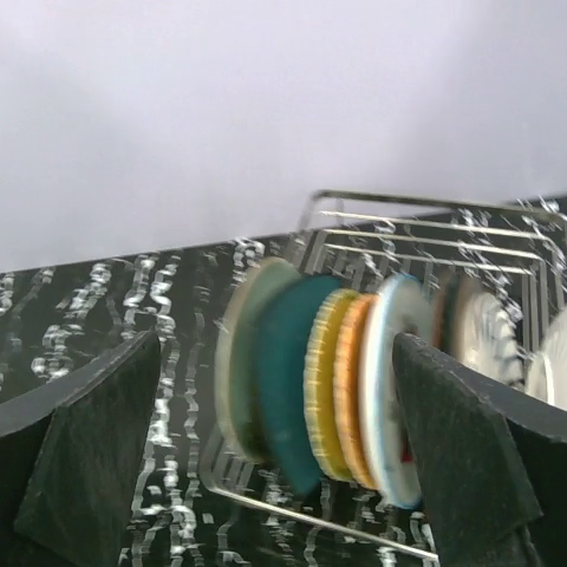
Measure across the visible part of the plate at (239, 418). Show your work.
Actual size ≈ 17.2 cm
Edge pixels: (232, 449), (268, 258)
Apparent size = √((268 − 232)² + (449 − 258)²) = 194 px
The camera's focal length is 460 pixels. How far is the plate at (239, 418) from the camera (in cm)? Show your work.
Distance = focal length × actual size ÷ apparent size = 460 × 17.2 ÷ 194 = 40.8 cm
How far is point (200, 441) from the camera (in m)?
0.53
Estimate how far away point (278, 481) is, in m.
0.49
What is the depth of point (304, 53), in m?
0.52
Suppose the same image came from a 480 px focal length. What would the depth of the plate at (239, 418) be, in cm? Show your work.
Distance = focal length × actual size ÷ apparent size = 480 × 17.2 ÷ 194 = 42.6 cm
